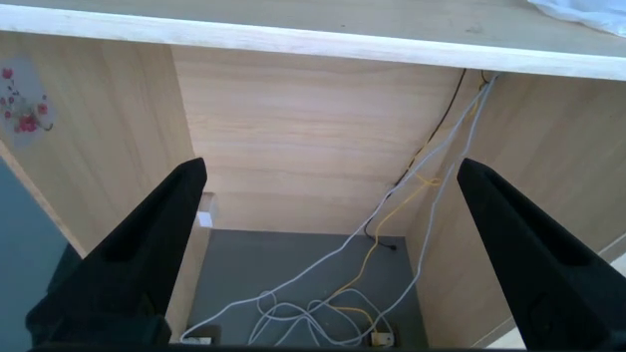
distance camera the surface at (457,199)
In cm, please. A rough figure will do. 87
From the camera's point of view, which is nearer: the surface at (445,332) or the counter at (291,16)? counter at (291,16)
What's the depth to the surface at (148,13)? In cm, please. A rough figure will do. 26
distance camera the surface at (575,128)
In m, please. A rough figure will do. 0.54
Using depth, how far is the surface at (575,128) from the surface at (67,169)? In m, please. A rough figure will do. 0.75
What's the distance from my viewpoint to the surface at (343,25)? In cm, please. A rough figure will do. 27
